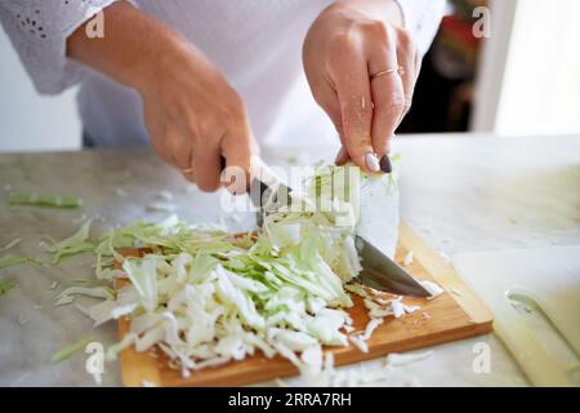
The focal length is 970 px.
Q: the cabbage piece seen at (74, 244) further than 53 cm from cam
Answer yes or no.
A: yes
Q: In the actual world, the knife seen at (367, 252) is how far from the wooden cutting board seen at (384, 338)?
A: Measured point to point, the knife seen at (367, 252) and the wooden cutting board seen at (384, 338) are 8.5 cm apart.
Q: Given 200 cm, is the wooden cutting board nearer the camera than that? Answer yes or no.
A: yes
Q: What is the distance between the camera and the knife?
A: The camera is separated from the knife by 83.0 cm.
Q: how far is it the cabbage piece seen at (74, 244) to the point at (418, 156)
A: Measured in 3D, the distance from the cabbage piece seen at (74, 244) to the point at (418, 156) is 44.1 cm.
Q: Now determine: the point at (191, 124) or the point at (418, 156), which is farther from the camera?
A: Between the point at (418, 156) and the point at (191, 124), the one that lies farther from the camera is the point at (418, 156).
